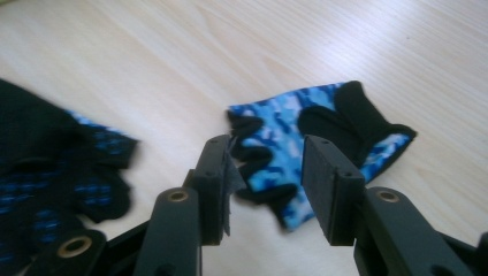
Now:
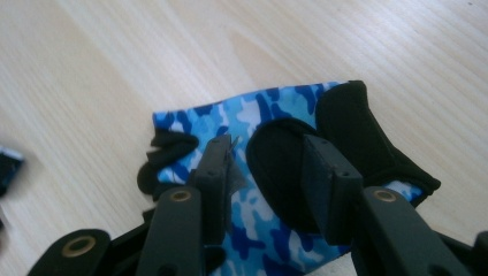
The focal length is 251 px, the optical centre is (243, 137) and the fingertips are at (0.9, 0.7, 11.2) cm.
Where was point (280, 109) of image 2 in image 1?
[311, 100]
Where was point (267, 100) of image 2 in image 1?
[302, 95]
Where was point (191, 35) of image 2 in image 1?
[238, 60]
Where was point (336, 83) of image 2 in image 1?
[343, 83]
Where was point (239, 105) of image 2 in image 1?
[285, 99]
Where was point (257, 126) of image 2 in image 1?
[300, 110]
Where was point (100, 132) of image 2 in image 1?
[188, 124]
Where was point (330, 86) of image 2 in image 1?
[340, 85]
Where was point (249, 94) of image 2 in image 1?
[290, 92]
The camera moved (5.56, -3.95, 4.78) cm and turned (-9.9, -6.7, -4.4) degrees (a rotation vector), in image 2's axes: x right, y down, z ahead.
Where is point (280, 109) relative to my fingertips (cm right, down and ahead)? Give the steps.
Match in image 1: (311, 100)
Lens distortion: small
With the camera's turn undone = (311, 100) rotated by (9.9, 6.7, 4.4) degrees = (352, 59)
Parallax in x = 352 - 280 = 72 px
Pixels from centre = 352 - 243 = 109 px
Depth = (focal length × move right - pixels from centre × move ahead) / parallax = (251 × 5.56 - 109 × 4.78) / 72 = (1395.56 - 521.02) / 72 = 874.54 / 72 = 12.1 cm
Right of the camera = (x - centre x) × depth / focal length = (280 - 243) × 12.1 / 251 = 1.8 cm
Down from the camera = (y - centre y) × depth / focal length = (109 - 137) × 12.1 / 251 = -1.3 cm
From the fingertips = (right, down, depth) - fingertips = (1.8, -1.3, 12.1) - (0.9, 0.7, 11.2) = (0.9, -2.0, 0.9) cm
Between the fingers? no
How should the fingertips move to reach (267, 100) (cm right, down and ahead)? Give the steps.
Match in image 1: (302, 95)
Lens distortion: small
With the camera's turn undone = (302, 95) rotated by (9.9, 6.7, 4.4) degrees = (343, 52)
Parallax in x = 343 - 267 = 76 px
Pixels from centre = 343 - 243 = 100 px
Depth = (focal length × move right - pixels from centre × move ahead) / parallax = (251 × 5.56 - 100 × 4.78) / 76 = (1395.56 - 478) / 76 = 917.56 / 76 = 12.1 cm
Right of the camera = (x - centre x) × depth / focal length = (267 - 243) × 12.1 / 251 = 1.2 cm
Down from the camera = (y - centre y) × depth / focal length = (100 - 137) × 12.1 / 251 = -1.8 cm
From the fingertips = (right, down, depth) - fingertips = (1.2, -1.8, 12.1) - (0.9, 0.7, 11.2) = (0.3, -2.5, 0.9) cm
Between the fingers? no
